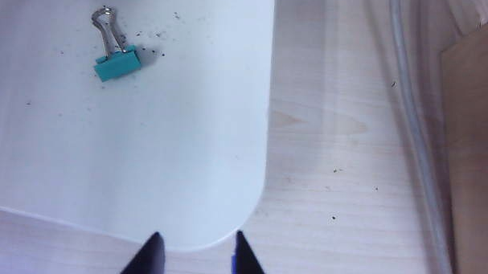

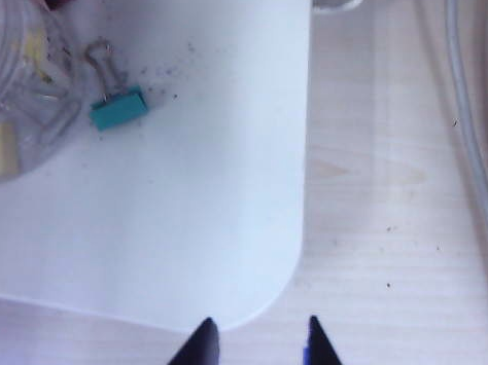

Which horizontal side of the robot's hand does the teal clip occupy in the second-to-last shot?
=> left
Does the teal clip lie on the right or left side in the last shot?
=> left
